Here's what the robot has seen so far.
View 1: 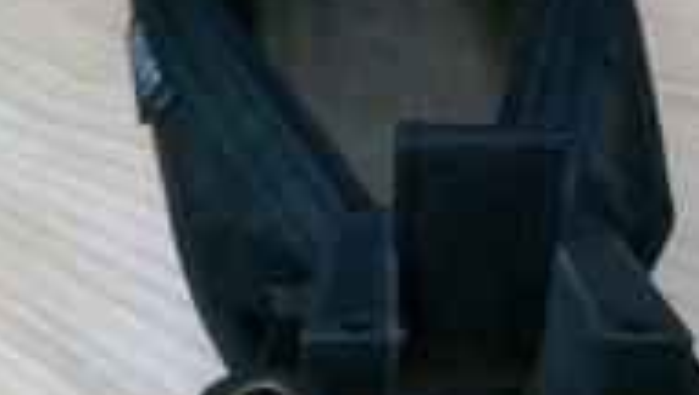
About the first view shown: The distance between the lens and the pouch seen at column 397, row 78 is 0.227 m.
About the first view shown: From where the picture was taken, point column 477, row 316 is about 0.092 m away.
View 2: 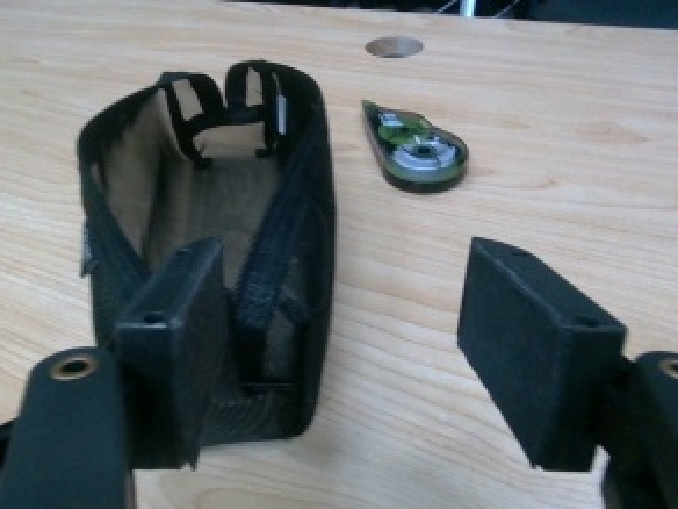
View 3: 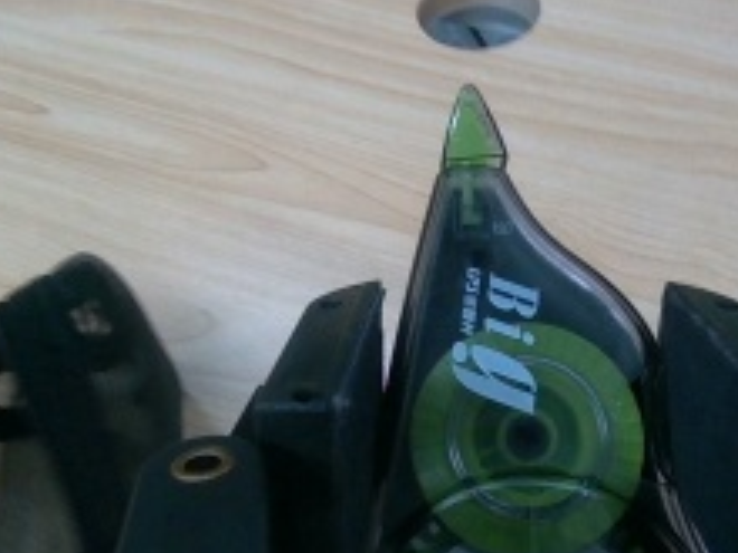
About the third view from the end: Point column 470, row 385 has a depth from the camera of 0.095 m.
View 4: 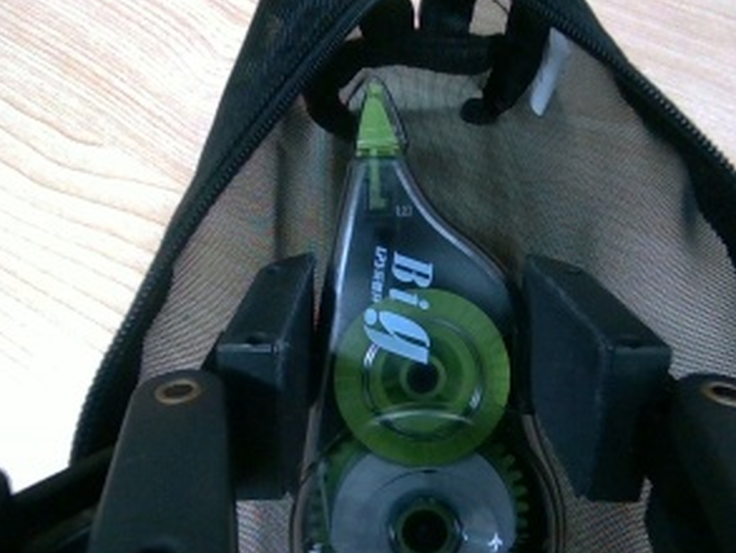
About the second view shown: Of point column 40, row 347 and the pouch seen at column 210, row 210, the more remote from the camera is the pouch seen at column 210, row 210.
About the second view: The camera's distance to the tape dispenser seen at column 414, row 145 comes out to 0.298 m.
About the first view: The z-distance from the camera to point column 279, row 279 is 0.105 m.
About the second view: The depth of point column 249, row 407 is 0.164 m.
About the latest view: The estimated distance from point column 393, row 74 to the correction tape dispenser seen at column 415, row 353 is 0.114 m.
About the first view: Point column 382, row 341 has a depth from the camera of 0.073 m.
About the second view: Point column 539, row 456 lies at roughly 0.080 m from the camera.
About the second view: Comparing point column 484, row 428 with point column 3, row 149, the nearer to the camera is point column 484, row 428.
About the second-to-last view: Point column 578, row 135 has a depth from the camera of 0.251 m.
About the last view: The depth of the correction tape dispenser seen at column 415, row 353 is 0.097 m.
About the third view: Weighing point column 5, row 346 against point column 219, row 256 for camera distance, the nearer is point column 5, row 346.
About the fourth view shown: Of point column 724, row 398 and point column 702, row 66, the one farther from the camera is point column 702, row 66.
